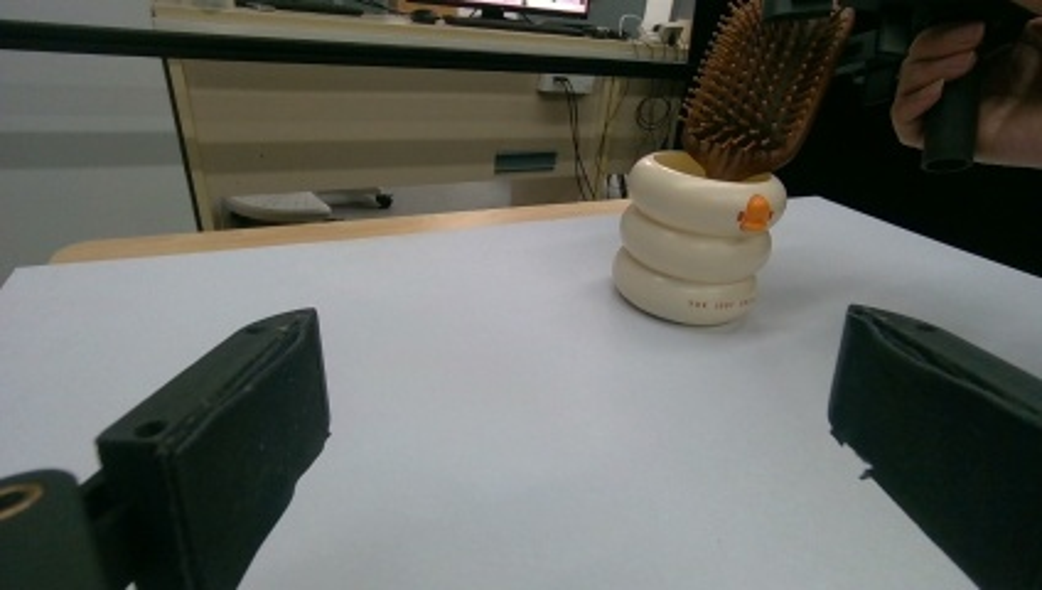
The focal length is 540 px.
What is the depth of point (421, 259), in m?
0.42
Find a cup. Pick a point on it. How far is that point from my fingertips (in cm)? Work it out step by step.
Where the fingertips would meet: pixel (567, 330), depth ≈ 11.4 cm
Cup: pixel (694, 242), depth ≈ 33.3 cm
Ahead = object depth − fingertip depth = 33.3 − 11.4 = 21.9 cm
Right of the fingertips ≈ 9.8 cm
Down from the fingertips ≈ -4.1 cm
Distance = √(ahead² + right² + down²) = √(21.9² + 9.8² + (-4.1)²) = 24.3 cm
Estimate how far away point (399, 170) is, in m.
1.50
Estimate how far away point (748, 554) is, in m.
0.21
